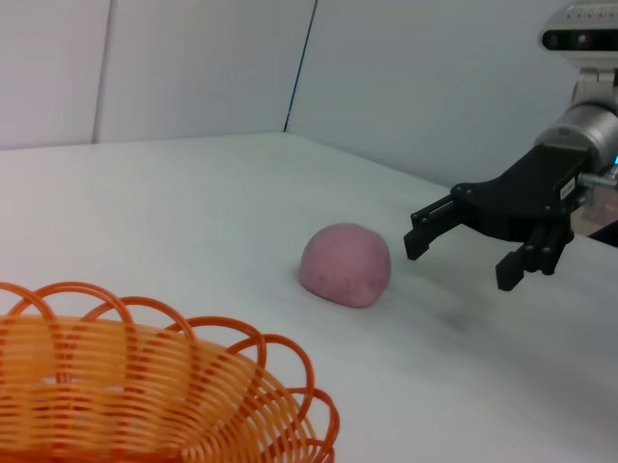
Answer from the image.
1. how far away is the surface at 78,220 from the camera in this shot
443 mm
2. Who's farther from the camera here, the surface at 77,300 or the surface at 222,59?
The surface at 222,59
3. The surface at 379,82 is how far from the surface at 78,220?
564 mm
